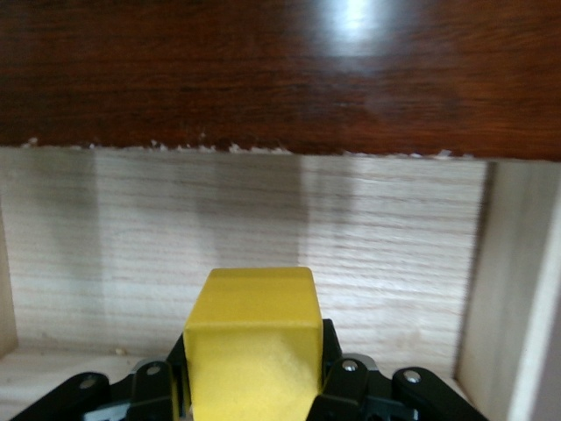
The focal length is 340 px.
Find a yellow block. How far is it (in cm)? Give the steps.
Location: (254, 339)
Endpoints: (185, 344), (322, 344)
Apparent size = 322 − 185 = 137 px
True size ≈ 5.0 cm
Distance = focal length × true size / apparent size = 340 × 5.0 / 137 = 12.4 cm
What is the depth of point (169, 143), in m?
0.117
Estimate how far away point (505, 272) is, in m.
0.186
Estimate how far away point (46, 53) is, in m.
0.117
